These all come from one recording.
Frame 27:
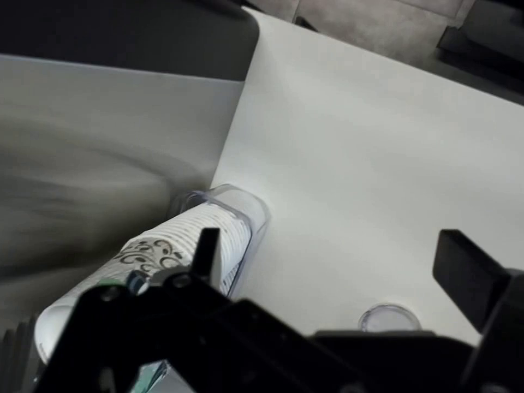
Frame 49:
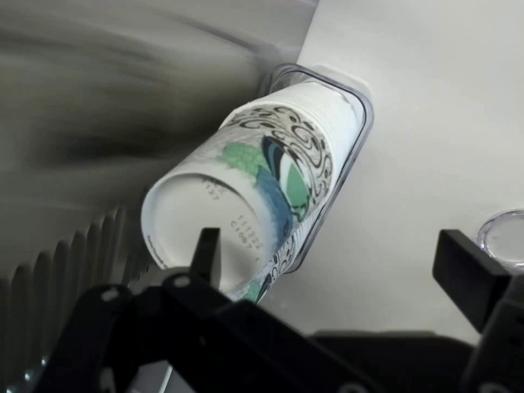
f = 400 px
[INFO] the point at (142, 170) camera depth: 24 centimetres
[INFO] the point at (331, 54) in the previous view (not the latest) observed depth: 49 centimetres
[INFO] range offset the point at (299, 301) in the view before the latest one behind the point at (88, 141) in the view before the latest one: 27 centimetres
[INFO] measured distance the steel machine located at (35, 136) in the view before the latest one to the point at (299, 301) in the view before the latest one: 42 centimetres
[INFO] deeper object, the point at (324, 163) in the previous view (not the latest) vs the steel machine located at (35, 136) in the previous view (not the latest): The point at (324, 163) in the previous view (not the latest)
